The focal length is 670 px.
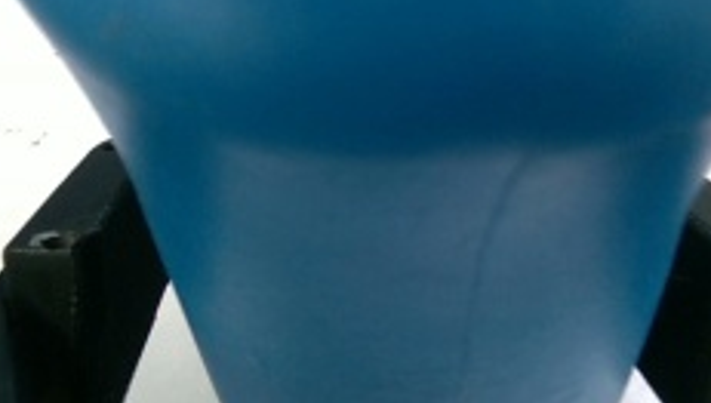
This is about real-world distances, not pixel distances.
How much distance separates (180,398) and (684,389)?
0.13 metres

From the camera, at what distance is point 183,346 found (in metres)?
0.19

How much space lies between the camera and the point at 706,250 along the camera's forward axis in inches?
3.06

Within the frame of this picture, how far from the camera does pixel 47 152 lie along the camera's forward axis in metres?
0.23

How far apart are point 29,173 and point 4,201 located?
0.01 meters

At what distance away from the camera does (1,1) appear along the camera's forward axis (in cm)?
29.5

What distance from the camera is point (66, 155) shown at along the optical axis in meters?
0.23

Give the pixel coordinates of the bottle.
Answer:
(426, 149)

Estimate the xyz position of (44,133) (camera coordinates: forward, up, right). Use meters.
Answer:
(0.240, 0.025, -0.116)

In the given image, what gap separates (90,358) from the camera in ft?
0.24

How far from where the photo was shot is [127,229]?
0.08 m

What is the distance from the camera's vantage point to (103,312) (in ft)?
0.25

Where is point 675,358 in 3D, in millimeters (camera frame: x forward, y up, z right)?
(84, -18, 38)
